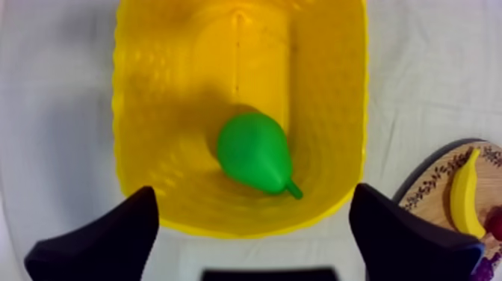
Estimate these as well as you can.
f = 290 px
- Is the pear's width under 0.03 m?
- no
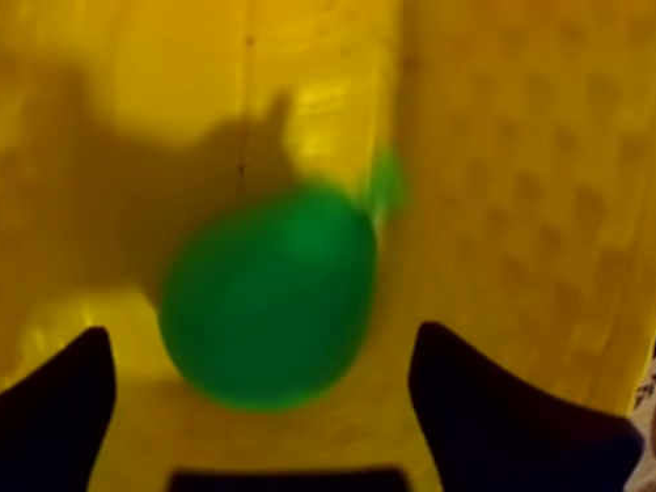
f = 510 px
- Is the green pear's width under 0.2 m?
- yes
